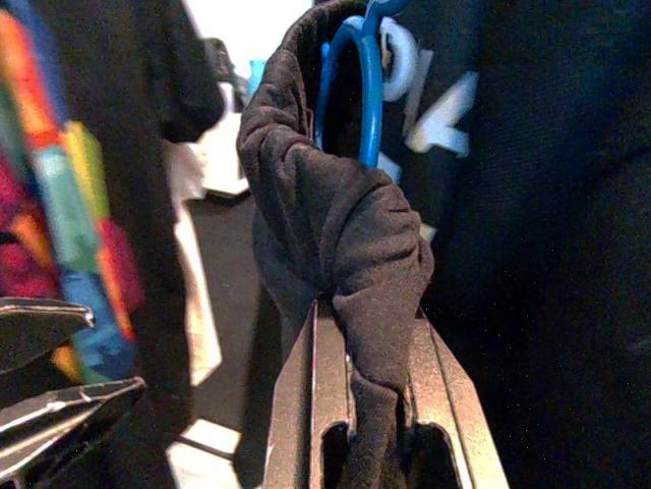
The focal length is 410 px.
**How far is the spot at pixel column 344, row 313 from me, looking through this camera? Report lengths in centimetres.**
~7.7 centimeters

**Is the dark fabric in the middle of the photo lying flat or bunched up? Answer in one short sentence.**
The dark fabric is bunched up and creased.

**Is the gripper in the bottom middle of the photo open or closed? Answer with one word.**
Closed

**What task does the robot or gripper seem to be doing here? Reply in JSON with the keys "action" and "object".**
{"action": "handling a garment on a hanger", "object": "dark garment"}

